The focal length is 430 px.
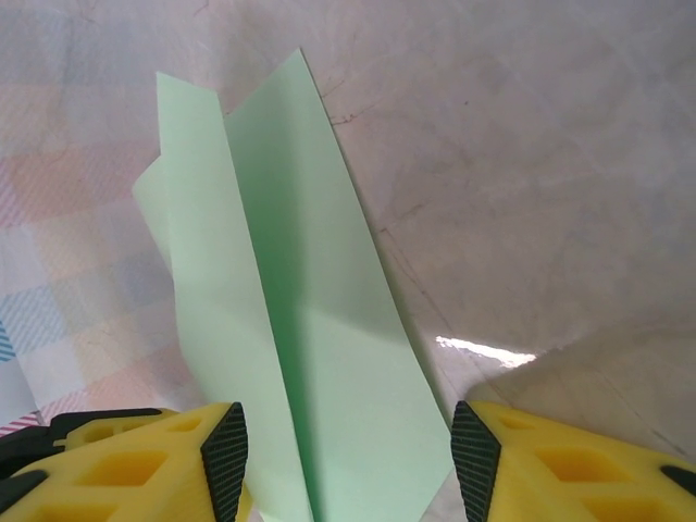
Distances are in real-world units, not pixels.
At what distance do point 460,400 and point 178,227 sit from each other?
0.345ft

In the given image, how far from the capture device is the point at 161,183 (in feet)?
0.48

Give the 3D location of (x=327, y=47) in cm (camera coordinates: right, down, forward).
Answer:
(-0.3, -4.3, 8.4)

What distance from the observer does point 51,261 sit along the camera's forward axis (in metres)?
0.28

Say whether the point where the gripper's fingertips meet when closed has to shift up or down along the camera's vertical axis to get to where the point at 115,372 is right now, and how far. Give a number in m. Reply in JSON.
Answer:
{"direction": "down", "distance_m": 0.033}

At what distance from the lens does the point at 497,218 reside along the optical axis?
73 mm

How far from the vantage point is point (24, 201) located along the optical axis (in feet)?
0.89

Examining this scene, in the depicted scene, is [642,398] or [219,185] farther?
[219,185]

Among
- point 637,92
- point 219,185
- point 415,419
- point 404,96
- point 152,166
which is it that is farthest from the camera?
point 152,166

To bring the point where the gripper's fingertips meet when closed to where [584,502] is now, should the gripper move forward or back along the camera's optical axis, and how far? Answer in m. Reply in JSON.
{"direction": "back", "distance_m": 0.038}

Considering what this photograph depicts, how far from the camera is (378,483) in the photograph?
0.393 feet

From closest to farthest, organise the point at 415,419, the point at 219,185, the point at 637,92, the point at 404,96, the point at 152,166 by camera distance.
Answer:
the point at 637,92 < the point at 404,96 < the point at 415,419 < the point at 219,185 < the point at 152,166

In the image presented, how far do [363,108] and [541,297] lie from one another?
0.05 meters

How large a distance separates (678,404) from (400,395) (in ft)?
0.18

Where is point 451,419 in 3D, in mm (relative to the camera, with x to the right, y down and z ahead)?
(24, 35, 95)

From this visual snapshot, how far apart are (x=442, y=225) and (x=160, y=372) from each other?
0.18 meters

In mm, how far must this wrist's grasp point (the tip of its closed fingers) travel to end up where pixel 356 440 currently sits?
31

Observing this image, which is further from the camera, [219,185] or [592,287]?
[219,185]

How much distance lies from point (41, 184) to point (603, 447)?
0.911 ft

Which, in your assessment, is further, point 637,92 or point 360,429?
point 360,429

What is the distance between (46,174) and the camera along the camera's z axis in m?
0.23

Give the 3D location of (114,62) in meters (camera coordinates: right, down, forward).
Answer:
(-0.076, -0.066, 0.140)

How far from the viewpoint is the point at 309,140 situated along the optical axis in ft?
0.31

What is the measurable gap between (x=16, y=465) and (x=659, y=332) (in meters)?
0.18

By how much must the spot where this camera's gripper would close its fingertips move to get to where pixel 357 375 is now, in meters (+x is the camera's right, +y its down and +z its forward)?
(0.002, -0.006, 0.018)

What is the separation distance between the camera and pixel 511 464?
63 mm

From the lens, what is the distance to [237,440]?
8.7 cm
